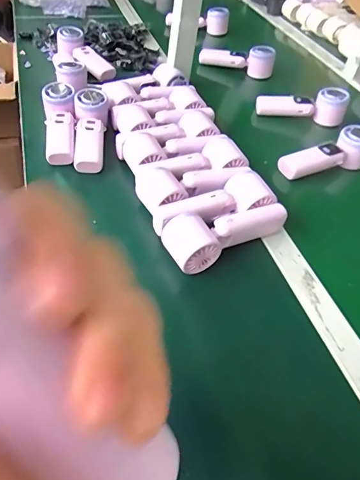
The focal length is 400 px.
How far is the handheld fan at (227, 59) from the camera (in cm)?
93.3
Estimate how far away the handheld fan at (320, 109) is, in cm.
78.3
